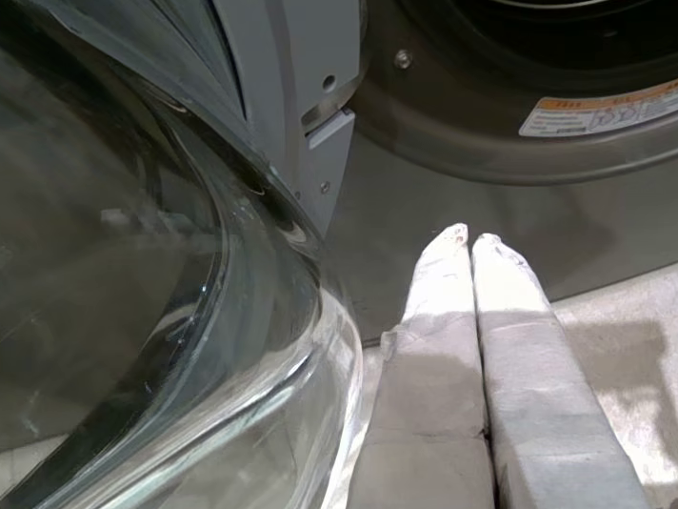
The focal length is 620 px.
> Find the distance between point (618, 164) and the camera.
roughly 51.2 cm
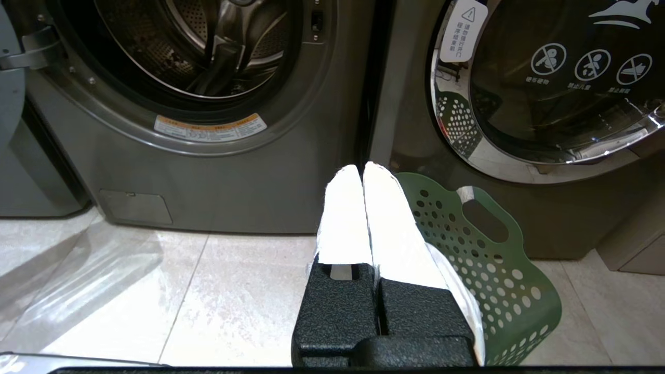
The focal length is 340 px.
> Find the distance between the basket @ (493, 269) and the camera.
roughly 61.9 cm
